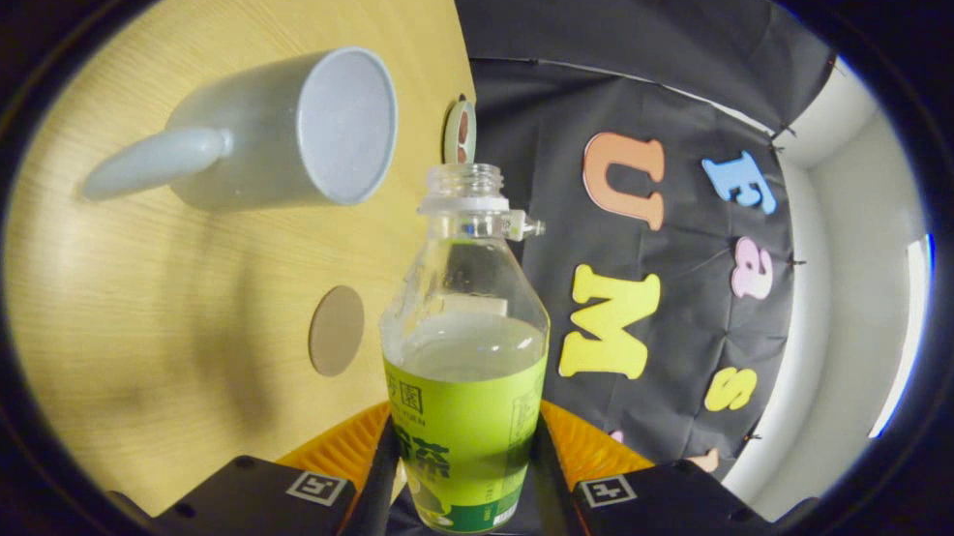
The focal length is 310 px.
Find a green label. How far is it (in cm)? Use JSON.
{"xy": [463, 421], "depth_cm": 9.6}
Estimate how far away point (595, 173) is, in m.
0.797
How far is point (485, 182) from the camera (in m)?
0.110
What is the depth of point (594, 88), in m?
0.772
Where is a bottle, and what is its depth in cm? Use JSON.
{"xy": [463, 322], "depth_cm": 10.0}
